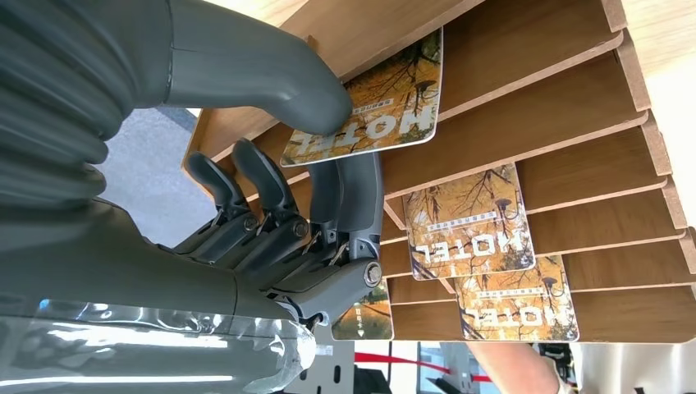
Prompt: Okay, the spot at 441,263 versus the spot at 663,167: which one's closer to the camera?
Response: The nearer one is the spot at 663,167.

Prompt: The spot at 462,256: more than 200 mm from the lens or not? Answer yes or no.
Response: no

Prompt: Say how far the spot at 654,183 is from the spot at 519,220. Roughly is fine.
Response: Just about 46 mm.

